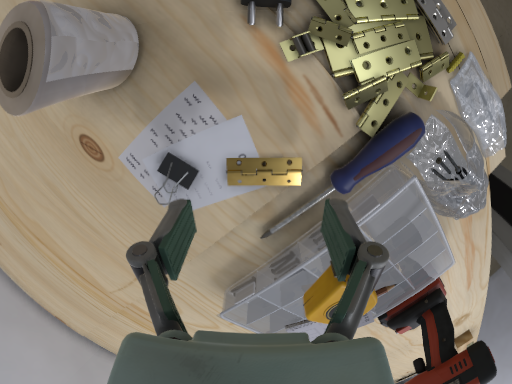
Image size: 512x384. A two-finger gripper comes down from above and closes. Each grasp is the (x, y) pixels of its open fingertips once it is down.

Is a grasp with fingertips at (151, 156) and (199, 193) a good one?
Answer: Yes

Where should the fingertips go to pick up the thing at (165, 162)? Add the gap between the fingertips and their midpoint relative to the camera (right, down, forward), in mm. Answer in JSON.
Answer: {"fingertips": [[150, 158], [199, 194]], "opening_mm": 54, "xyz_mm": [-72, -14, 196]}

